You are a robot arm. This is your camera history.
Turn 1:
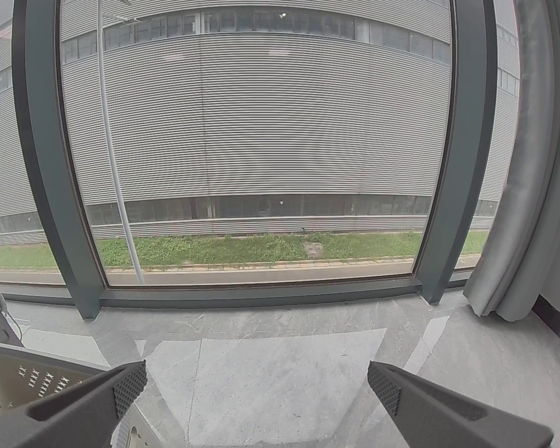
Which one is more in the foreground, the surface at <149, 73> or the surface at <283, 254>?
the surface at <149, 73>

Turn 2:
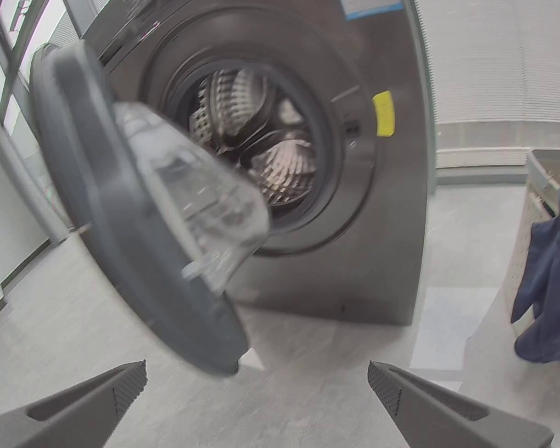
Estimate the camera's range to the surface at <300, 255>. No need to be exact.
0.49 m

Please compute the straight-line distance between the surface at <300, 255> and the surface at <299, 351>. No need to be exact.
0.26 m

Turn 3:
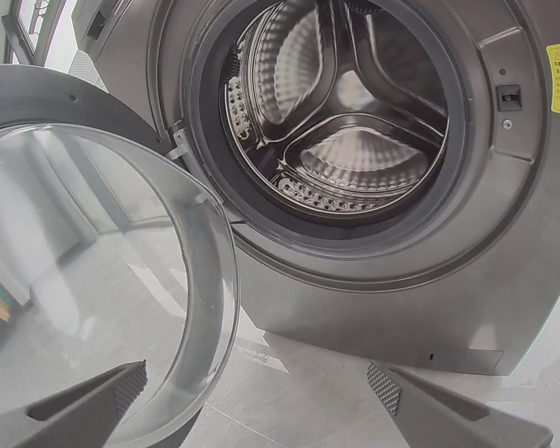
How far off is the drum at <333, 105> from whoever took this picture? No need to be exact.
0.48 m

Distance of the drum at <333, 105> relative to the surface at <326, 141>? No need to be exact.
0.08 m

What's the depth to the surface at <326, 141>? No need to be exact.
0.53 m

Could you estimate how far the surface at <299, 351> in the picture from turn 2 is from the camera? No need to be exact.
0.55 m

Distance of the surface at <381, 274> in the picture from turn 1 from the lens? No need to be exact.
1.05 m

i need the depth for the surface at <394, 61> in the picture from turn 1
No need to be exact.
0.71 m

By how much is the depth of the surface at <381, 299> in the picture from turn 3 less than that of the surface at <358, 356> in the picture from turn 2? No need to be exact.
0.17 m

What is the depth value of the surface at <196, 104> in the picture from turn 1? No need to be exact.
0.68 m

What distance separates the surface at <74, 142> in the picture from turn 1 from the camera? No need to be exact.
0.64 m

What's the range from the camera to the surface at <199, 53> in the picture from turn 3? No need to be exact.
0.23 m

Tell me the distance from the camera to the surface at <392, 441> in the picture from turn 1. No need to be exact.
0.44 m

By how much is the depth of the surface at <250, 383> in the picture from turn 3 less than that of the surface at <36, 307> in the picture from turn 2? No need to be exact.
0.65 m

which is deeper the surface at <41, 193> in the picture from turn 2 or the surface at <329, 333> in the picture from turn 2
the surface at <41, 193> in the picture from turn 2

